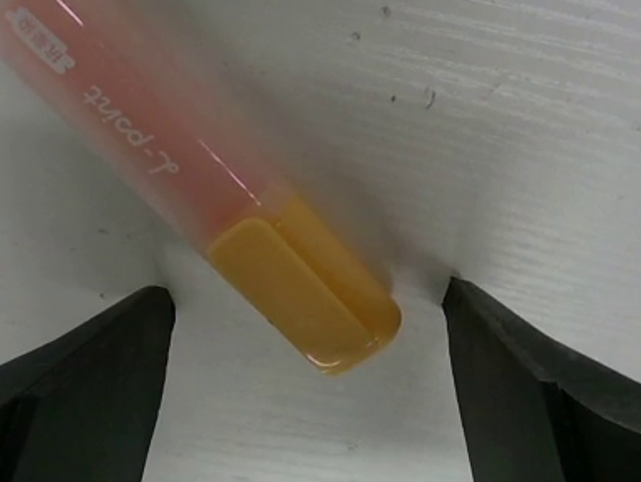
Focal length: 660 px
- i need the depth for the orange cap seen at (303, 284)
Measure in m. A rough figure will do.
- About 0.14 m.
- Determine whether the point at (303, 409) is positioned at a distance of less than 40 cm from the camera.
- Yes.
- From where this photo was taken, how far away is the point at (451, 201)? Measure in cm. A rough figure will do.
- About 14 cm.
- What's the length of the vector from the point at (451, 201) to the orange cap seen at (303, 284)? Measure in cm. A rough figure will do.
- About 4 cm.
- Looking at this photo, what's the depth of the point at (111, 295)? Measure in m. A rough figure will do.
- About 0.16 m.
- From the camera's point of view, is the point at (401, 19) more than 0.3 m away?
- No.
